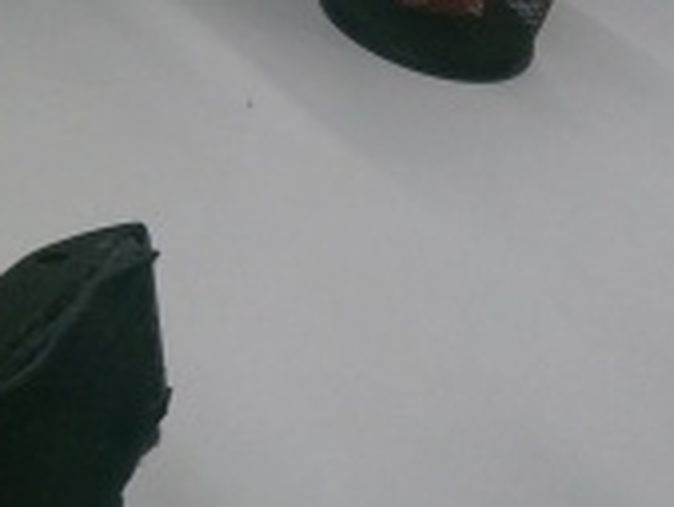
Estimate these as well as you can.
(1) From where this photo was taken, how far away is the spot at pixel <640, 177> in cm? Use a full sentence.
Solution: Along the camera's viewing axis, the spot at pixel <640, 177> is 27.6 centimetres out.
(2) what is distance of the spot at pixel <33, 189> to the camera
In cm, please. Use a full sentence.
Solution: The distance between the camera and the spot at pixel <33, 189> comes out to 20.7 centimetres.
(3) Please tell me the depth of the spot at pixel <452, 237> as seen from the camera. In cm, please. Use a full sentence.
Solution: Along the camera's viewing axis, the spot at pixel <452, 237> is 22.8 centimetres out.
